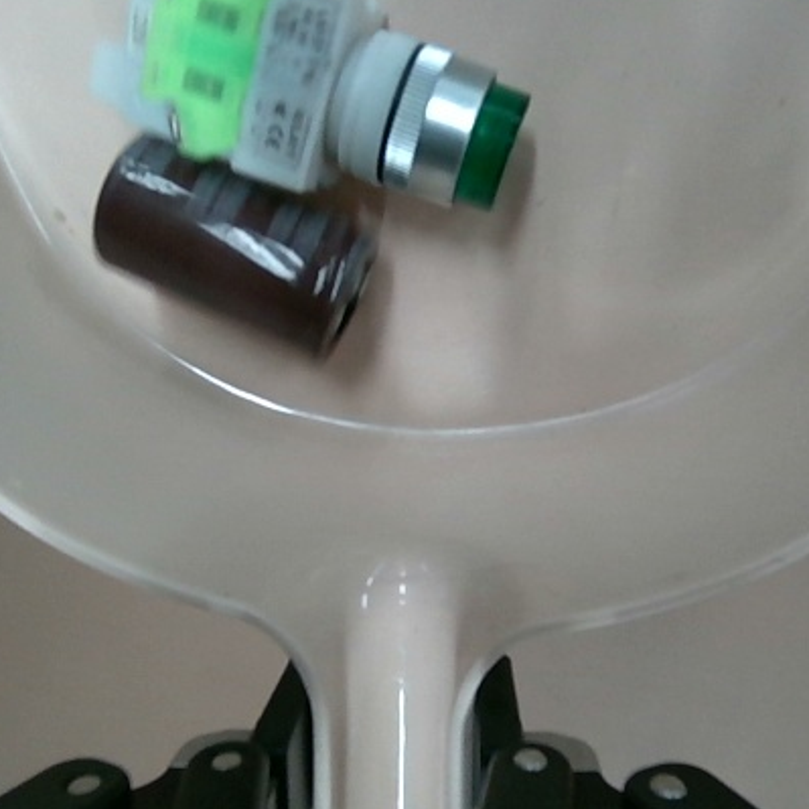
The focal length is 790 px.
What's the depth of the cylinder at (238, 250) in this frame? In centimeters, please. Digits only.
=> 17.5
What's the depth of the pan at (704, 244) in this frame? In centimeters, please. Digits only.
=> 18.1
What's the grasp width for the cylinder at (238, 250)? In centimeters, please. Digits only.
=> 3.1
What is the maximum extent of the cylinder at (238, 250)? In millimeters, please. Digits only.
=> 60
